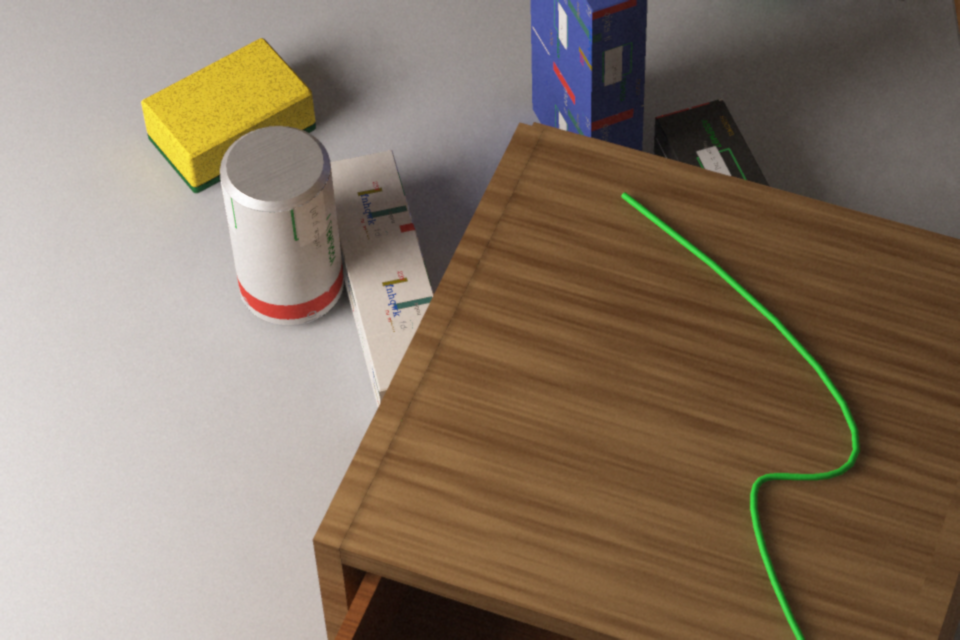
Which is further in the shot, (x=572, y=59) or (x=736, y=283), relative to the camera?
(x=572, y=59)

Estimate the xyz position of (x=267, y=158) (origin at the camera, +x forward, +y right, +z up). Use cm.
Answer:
(154.5, -12.7, 9.6)

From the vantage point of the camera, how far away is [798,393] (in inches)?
52.91

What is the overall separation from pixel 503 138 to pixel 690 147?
131 mm

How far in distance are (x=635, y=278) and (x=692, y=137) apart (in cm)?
28.8

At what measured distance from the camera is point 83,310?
64.34 inches

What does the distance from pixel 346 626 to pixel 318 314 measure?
0.353 m

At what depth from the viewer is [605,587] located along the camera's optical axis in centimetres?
127.8

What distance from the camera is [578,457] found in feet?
4.344

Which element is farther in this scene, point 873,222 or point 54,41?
point 54,41

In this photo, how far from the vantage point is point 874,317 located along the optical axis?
1.372 meters

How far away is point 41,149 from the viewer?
5.625ft

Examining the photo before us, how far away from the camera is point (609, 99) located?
5.232 ft

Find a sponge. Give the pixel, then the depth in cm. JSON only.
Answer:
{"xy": [225, 110], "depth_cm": 167.9}

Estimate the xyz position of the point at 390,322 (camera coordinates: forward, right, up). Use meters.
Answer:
(1.576, -0.054, -0.002)

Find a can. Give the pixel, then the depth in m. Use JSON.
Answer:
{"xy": [283, 224], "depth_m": 1.537}

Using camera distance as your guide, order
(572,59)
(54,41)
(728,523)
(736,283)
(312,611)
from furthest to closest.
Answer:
1. (54,41)
2. (572,59)
3. (312,611)
4. (736,283)
5. (728,523)

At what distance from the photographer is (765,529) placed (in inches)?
51.01

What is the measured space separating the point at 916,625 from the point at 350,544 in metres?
0.282
